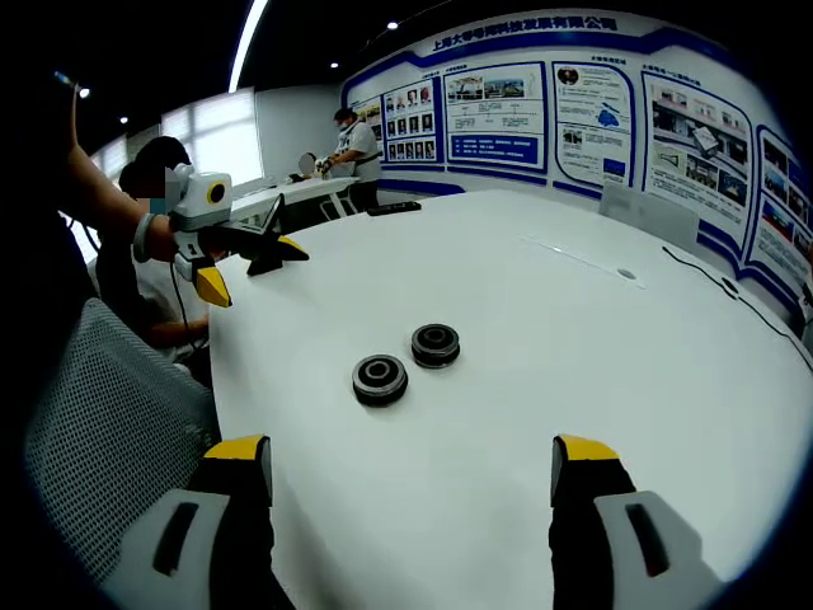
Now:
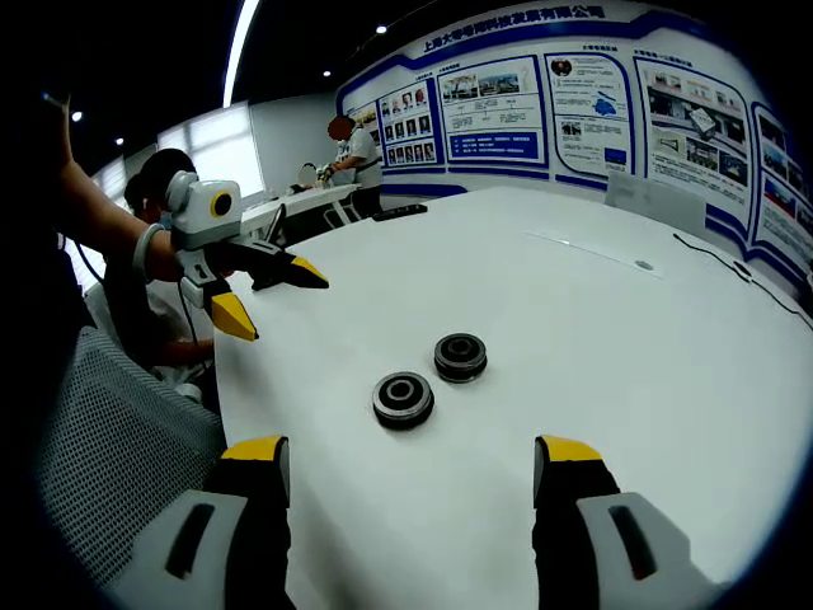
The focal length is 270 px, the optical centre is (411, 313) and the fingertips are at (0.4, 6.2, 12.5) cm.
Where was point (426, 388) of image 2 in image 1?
[401, 370]
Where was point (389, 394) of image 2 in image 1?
[367, 373]
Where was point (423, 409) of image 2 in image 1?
[397, 388]
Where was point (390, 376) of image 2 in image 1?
[370, 358]
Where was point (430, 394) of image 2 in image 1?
[404, 375]
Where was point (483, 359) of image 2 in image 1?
[456, 347]
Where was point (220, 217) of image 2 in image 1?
[214, 204]
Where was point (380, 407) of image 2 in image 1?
[358, 383]
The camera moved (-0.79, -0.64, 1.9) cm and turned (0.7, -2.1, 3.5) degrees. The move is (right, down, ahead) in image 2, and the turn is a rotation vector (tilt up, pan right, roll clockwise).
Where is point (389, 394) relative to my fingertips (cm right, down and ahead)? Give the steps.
In image 1: (367, 373)
Lens distortion: small
With the camera's turn undone = (367, 373) rotated by (-0.7, 2.1, -3.5) degrees = (381, 378)
Disparity in y = 378 - 394 = -16 px
Pixels from centre = 378 - 313 = 65 px
Depth = (focal length * move down - pixels from centre * move ahead) / disparity = (270 * (-0.64) - 65 * 1.9) / (-16) = (-172.8 - 123.5) / (-16) = -296.3 / (-16) = 18.5 cm
Right of the camera ~ -1.6 cm
Down from the camera ~ 5.8 cm
Offset = (right, down, depth) - fingertips = (-1.6, 5.8, 18.5) - (0.4, 6.2, 12.5) = (-2.0, -0.4, 6.0) cm
Between the fingers? no
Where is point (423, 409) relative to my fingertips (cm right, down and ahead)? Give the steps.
In image 1: (397, 388)
Lens distortion: too large to triangulate
Depth ~ 16.9 cm
Right of the camera ~ 0.8 cm
Down from the camera ~ 6.3 cm
Offset = (right, down, depth) - fingertips = (0.8, 6.3, 16.9) - (0.4, 6.2, 12.5) = (0.4, 0.1, 4.4) cm
Between the fingers? no
